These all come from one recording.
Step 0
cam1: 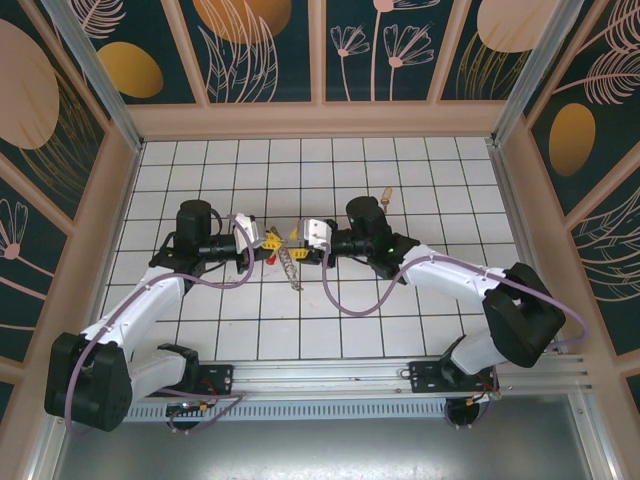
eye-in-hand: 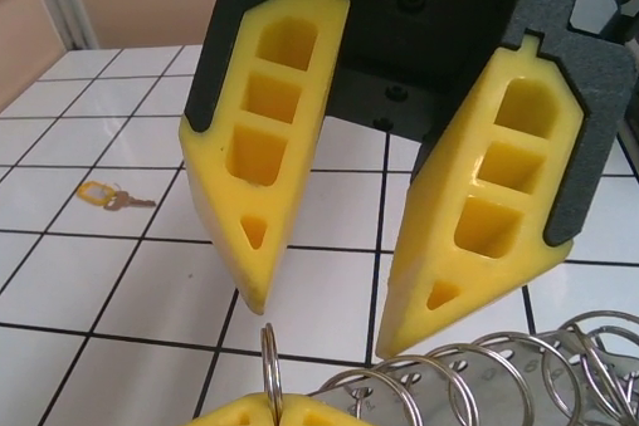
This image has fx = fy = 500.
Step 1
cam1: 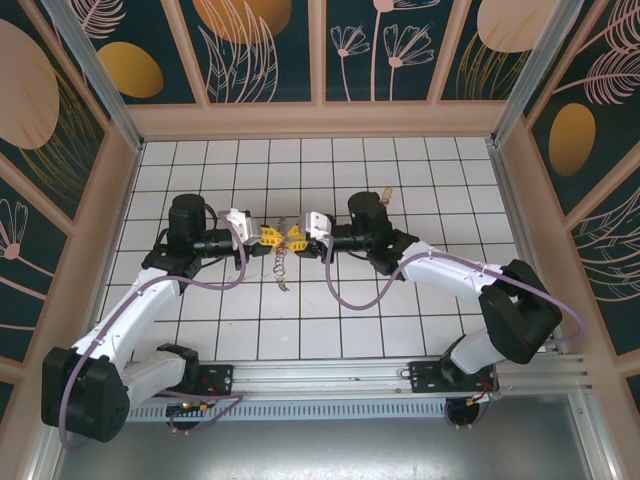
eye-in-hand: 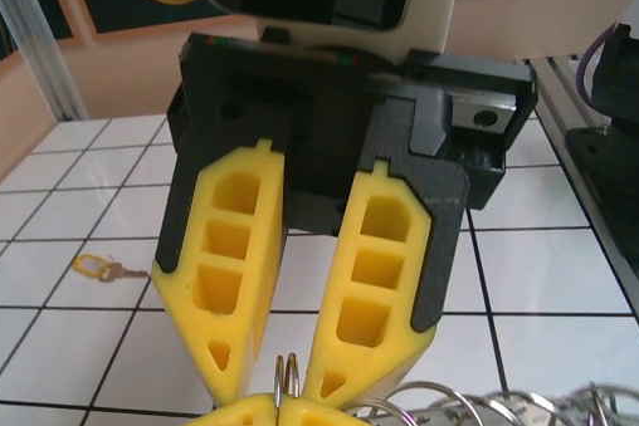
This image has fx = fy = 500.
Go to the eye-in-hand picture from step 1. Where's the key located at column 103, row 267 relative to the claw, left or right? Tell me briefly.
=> Hmm, left.
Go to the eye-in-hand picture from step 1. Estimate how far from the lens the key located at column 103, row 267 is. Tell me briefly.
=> 50.4 centimeters.
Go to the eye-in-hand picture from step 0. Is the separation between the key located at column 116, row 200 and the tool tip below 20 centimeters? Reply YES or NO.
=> NO
